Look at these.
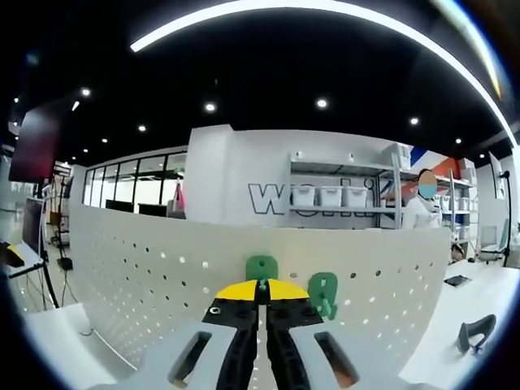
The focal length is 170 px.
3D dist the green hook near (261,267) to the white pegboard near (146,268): 5 inches
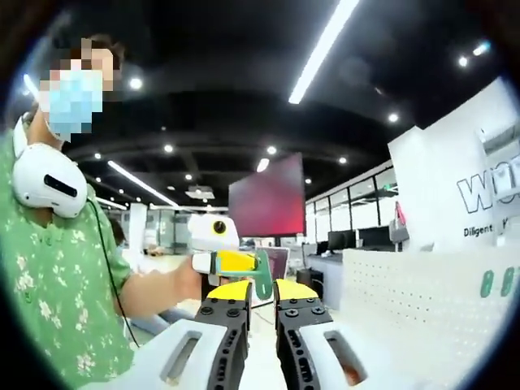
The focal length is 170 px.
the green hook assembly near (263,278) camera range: 5 inches
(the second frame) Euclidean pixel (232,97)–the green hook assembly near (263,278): 96 inches
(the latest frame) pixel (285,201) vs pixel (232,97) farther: pixel (232,97)
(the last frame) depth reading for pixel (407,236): 71 inches
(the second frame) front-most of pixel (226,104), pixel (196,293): pixel (196,293)
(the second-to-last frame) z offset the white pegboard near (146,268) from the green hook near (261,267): 1 inch
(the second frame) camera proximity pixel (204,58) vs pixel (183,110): pixel (204,58)
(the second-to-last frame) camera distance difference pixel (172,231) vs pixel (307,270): 1 inch
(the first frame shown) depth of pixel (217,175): 98 inches
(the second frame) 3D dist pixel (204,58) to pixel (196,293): 84 inches
